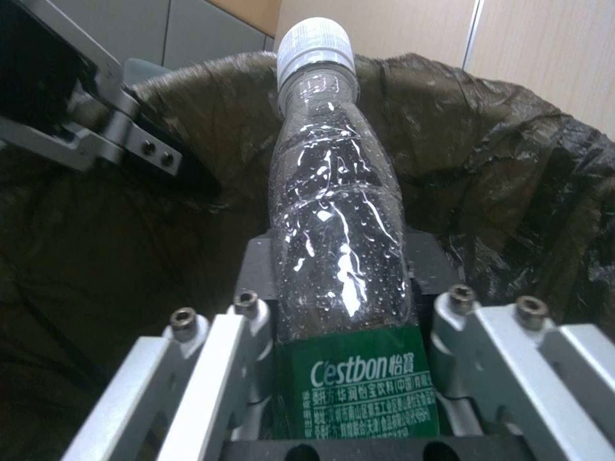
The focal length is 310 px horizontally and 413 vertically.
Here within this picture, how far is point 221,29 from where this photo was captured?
1702 millimetres

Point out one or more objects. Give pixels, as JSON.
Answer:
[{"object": "bag", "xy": [512, 160]}, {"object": "bottle", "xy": [339, 224]}]

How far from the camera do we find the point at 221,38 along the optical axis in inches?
67.55

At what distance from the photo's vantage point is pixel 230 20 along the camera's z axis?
1718 mm

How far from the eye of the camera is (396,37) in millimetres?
1112
